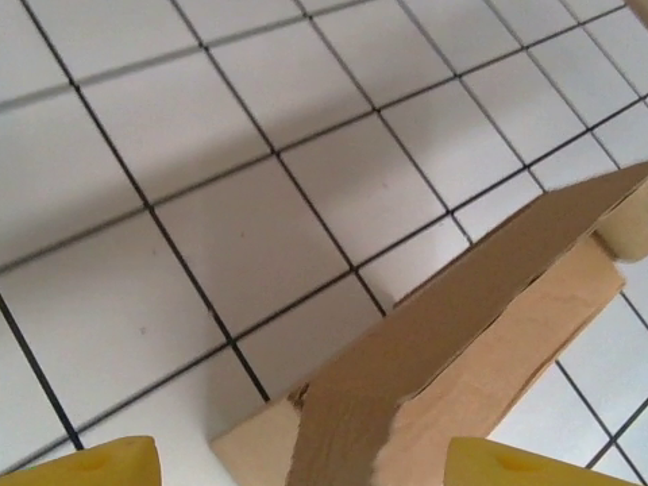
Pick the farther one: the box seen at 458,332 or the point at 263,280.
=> The point at 263,280 sits farther back.
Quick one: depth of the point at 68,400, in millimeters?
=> That's 273 mm.
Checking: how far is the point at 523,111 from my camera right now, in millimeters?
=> The point at 523,111 sits about 495 mm away.
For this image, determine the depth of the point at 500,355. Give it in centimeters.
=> Looks like 19.4 cm.
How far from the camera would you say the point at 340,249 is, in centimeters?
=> 37.1 cm.
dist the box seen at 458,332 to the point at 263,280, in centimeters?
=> Approximately 20.1 cm.
